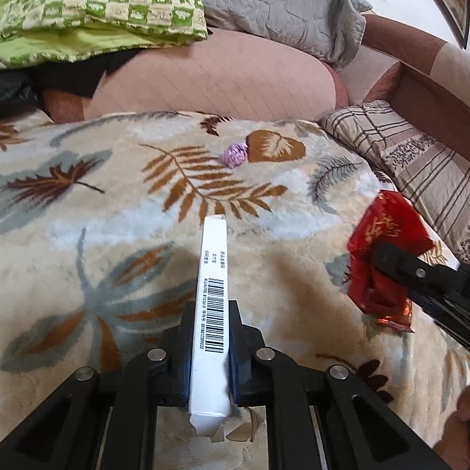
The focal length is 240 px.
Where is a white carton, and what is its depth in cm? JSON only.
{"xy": [209, 395], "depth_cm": 7.2}
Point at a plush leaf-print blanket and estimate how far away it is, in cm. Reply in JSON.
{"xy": [52, 246], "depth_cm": 15.4}
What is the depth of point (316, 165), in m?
0.344
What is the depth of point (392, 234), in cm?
11.9
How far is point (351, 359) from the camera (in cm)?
14.8
